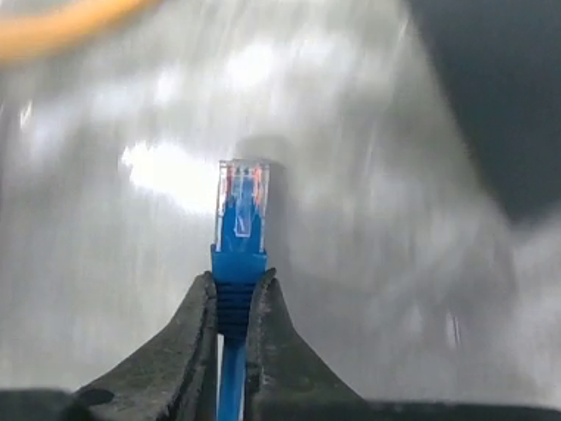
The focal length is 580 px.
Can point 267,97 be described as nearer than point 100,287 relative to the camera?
Yes

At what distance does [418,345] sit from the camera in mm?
158

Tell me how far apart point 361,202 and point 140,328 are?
7.3 cm

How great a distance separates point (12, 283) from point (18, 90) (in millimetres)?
56

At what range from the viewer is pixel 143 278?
0.162m

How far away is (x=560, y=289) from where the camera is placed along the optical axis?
15.0 centimetres

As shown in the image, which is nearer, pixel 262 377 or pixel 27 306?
pixel 262 377

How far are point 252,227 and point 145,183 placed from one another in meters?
0.036

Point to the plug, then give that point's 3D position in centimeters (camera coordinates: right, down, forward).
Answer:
(243, 197), at (-0.9, -0.3, 13.6)

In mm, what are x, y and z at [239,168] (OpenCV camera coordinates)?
(-10, -10, 136)

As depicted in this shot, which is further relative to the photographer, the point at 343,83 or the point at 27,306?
the point at 27,306

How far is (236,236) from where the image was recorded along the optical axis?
13.7 cm

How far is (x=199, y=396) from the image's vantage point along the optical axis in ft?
0.253

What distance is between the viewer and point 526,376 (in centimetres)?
15.8

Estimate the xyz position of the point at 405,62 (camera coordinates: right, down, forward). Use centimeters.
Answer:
(2.9, -3.5, 13.8)

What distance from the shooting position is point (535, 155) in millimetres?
117

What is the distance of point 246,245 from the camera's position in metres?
0.137

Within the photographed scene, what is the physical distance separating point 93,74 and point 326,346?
9.6 centimetres
